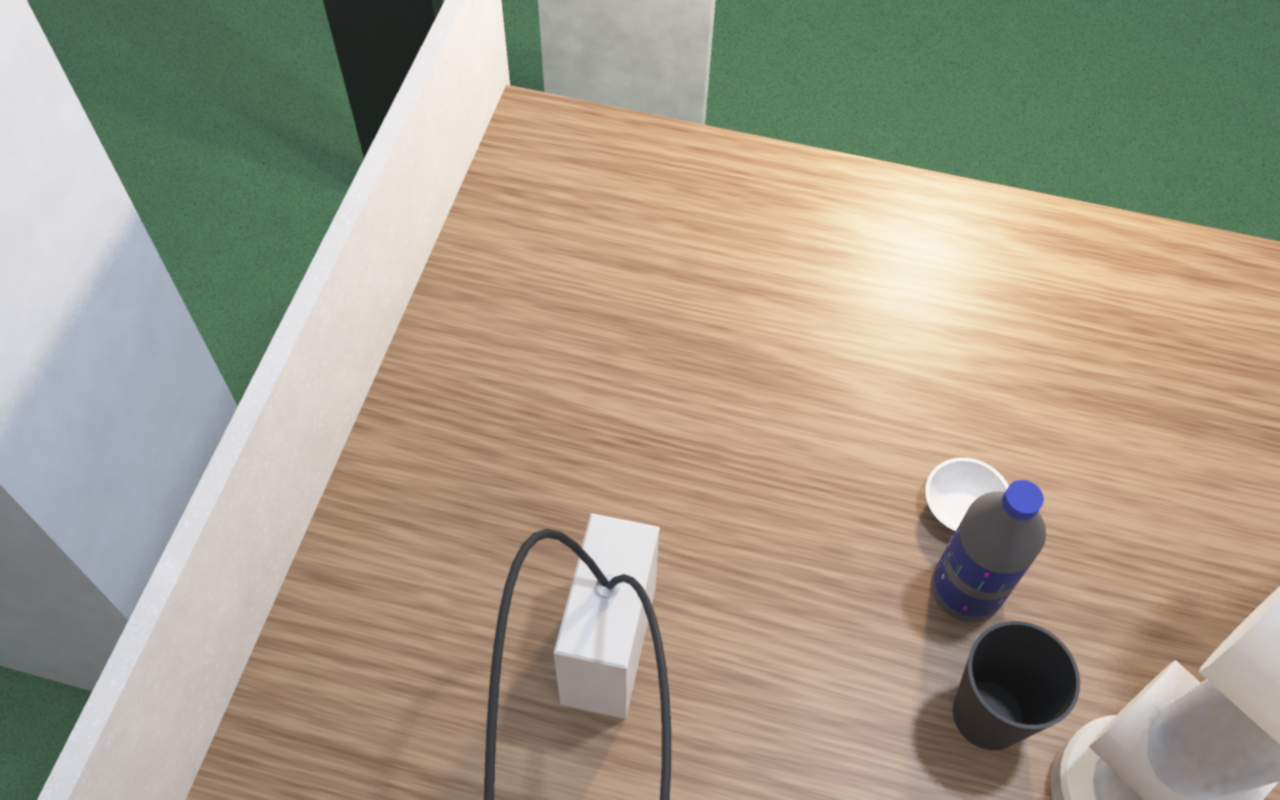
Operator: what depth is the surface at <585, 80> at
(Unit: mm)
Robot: 2205 mm.
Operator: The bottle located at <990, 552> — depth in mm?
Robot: 1002 mm.
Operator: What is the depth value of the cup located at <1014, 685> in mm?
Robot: 1066 mm.
